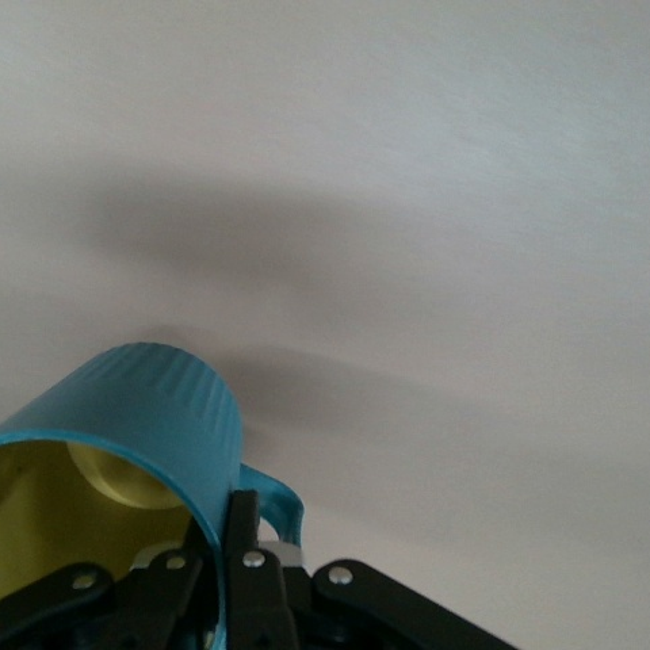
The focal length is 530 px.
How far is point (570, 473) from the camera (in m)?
0.235
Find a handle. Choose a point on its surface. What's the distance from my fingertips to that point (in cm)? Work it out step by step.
Where the fingertips would meet: pixel (227, 517), depth ~ 16.4 cm
Handle: pixel (280, 508), depth ~ 18.7 cm
Forward = object depth - fingertip depth = 18.7 - 16.4 = 2.3 cm
Right of the fingertips ~ 1.8 cm
Down from the fingertips ~ 0.5 cm
Total distance = sqrt(forward**2 + right**2 + down**2) = sqrt(2.3**2 + 1.8**2 + 0.5**2) = 3.0 cm
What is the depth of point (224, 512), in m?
0.136
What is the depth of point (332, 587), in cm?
10.6
